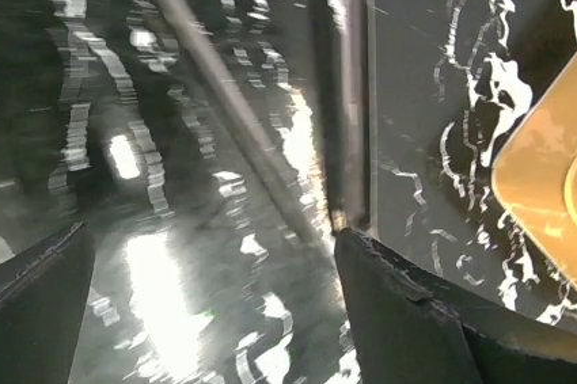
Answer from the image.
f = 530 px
Prompt: right of the claw: the gold compartmented box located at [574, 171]? Yes or no?
Response: Yes.

Prompt: How far away along the pointing direction is the gold compartmented box from the gripper fingertips? No need to be exact.
Response: Approximately 3 inches.

